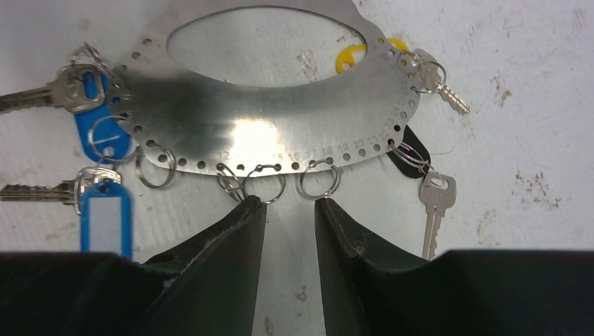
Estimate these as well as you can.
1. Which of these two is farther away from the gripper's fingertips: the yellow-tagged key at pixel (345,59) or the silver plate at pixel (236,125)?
The yellow-tagged key
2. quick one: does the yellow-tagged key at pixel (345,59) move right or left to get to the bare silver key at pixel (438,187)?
Right
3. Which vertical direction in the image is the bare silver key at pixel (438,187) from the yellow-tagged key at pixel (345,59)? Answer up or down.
Down
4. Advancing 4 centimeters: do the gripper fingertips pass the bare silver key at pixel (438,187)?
Yes
